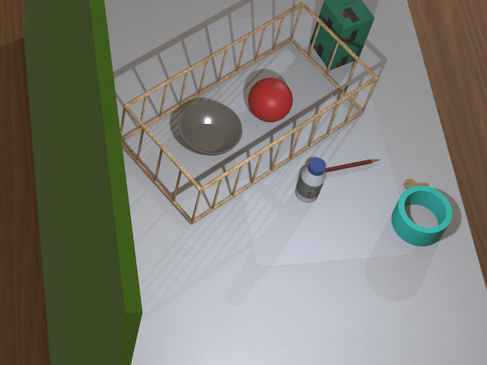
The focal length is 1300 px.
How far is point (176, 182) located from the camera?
7.234 feet

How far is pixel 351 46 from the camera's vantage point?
2445 millimetres

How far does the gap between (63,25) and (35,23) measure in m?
0.692

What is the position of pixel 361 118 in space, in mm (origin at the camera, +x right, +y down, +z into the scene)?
(220, -120, 2430)

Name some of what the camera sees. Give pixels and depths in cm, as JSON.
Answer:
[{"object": "bowl", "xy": [210, 128], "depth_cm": 235.6}, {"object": "box", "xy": [345, 27], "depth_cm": 237.2}]

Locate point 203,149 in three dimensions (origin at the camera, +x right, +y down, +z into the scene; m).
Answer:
(-0.072, -0.059, 2.329)

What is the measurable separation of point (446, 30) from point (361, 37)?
1.106 meters

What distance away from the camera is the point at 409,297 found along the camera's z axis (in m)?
2.241

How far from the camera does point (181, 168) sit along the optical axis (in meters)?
2.167

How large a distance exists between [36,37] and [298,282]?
0.933 metres

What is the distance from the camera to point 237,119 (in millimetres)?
2339

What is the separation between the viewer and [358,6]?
2.405 meters

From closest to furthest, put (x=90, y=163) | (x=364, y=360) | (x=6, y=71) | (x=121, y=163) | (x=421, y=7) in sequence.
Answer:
(x=121, y=163) → (x=90, y=163) → (x=364, y=360) → (x=6, y=71) → (x=421, y=7)

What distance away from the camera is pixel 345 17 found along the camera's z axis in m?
2.386

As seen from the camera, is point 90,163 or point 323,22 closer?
point 90,163

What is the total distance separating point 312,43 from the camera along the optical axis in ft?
8.020

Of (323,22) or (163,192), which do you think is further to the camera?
(323,22)

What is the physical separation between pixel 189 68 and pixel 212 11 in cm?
26.5
